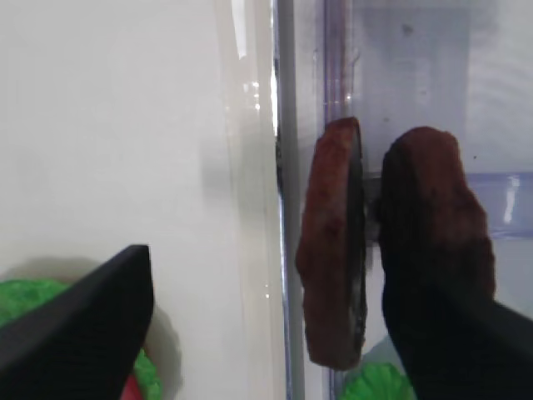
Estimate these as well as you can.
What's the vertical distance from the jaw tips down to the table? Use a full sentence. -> To bring its tips level with the table, the hand must descend 88 mm.
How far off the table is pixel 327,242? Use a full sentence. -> Pixel 327,242 is 93 mm above the table.
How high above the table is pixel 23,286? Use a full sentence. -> Pixel 23,286 is 23 mm above the table.
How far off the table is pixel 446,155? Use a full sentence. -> Relative to the table, the height of pixel 446,155 is 69 mm.
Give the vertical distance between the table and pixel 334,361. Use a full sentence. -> Pixel 334,361 is 89 mm above the table.
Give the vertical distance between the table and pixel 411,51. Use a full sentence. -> Relative to the table, the height of pixel 411,51 is 0 mm.
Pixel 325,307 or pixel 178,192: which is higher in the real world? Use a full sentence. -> Of pixel 325,307 and pixel 178,192, pixel 325,307 is higher.
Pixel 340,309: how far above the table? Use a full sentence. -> Relative to the table, the height of pixel 340,309 is 97 mm.
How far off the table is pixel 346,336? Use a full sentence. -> Measured up from the table, pixel 346,336 is at 94 mm.
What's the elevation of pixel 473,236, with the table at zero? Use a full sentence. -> Measured up from the table, pixel 473,236 is at 93 mm.
